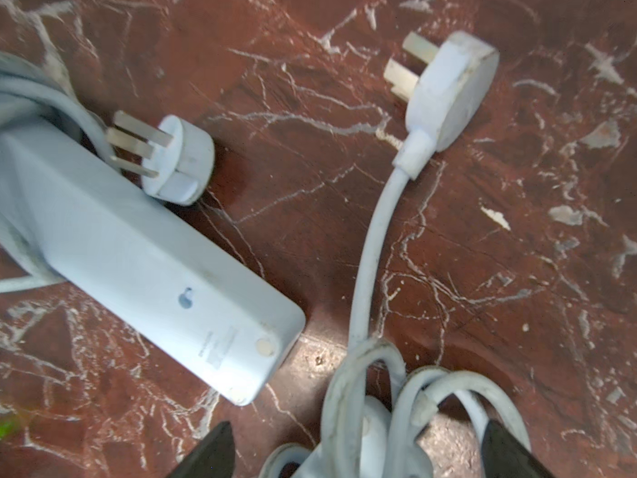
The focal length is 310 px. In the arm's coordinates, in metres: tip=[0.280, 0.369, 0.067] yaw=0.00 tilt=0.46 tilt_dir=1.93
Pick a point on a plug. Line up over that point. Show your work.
Plug: pixel (451, 88)
Going straight down, the gripper lands at: (357, 436)
Error right in the picture: about 0.028 m
Error up in the picture: about 0.106 m
Picture right, in the arm's axes = (cos(yaw), sin(yaw)) = (cos(0.00), sin(0.00)) = (1.000, 0.000)
Picture up, in the arm's axes = (-sin(yaw), cos(yaw)) = (0.000, 1.000)
Move = error right * picture right + error up * picture up = 0.028 * (1.000, 0.000) + 0.106 * (0.000, 1.000) = (0.028, 0.106) m
New position = tip + move = (0.280, 0.369) + (0.028, 0.106) = (0.308, 0.475) m
Distance to move = sqrt(0.028^2 + 0.106^2) = 0.110 m
Already lined up (within 0.02 m)? 0.110 >= 0.02, so no
